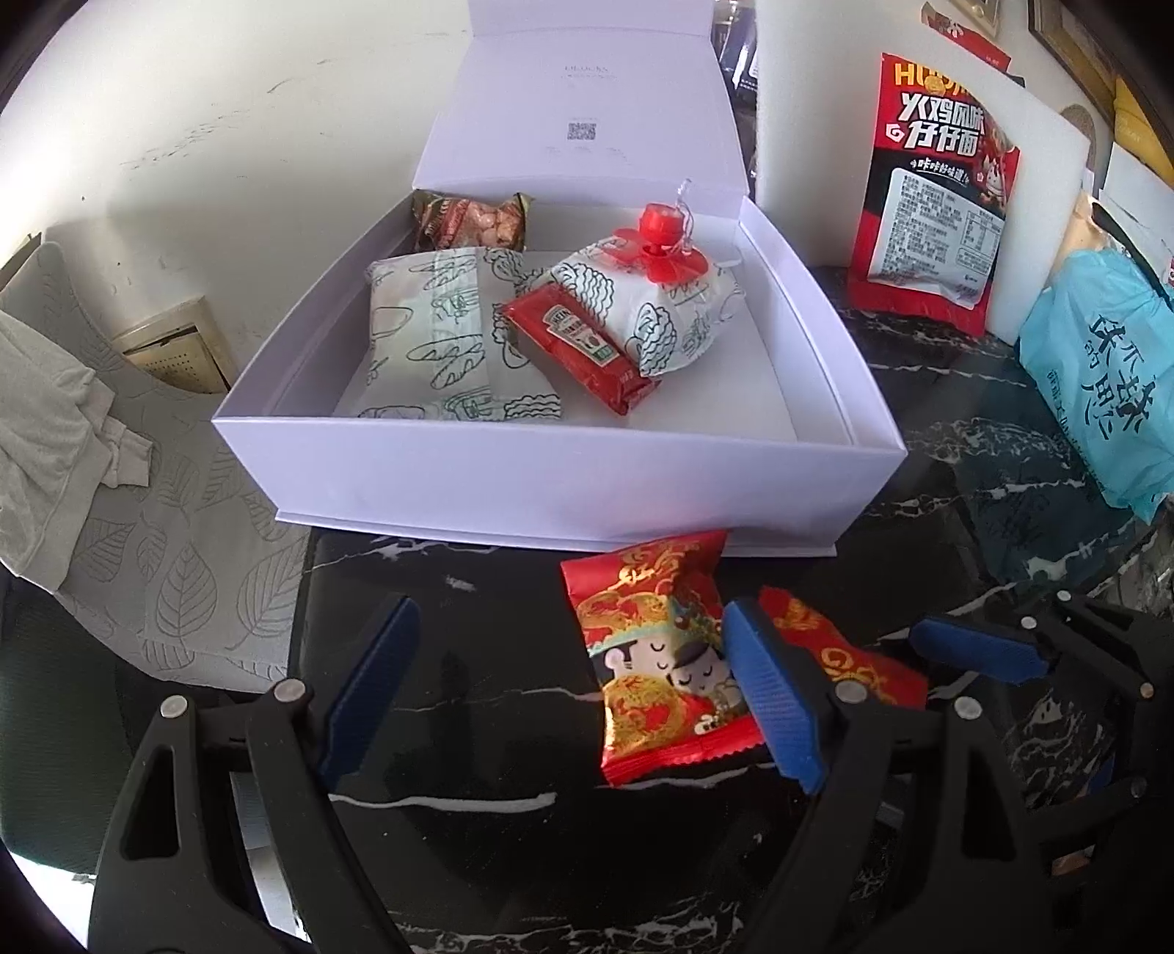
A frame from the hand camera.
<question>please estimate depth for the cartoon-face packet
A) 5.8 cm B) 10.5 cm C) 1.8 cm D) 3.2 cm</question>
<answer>B</answer>
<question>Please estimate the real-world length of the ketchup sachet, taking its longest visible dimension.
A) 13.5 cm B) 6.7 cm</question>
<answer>B</answer>
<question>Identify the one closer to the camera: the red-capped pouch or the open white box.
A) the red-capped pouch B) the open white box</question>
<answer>B</answer>
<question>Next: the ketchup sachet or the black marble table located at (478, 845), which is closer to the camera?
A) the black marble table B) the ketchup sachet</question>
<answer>A</answer>
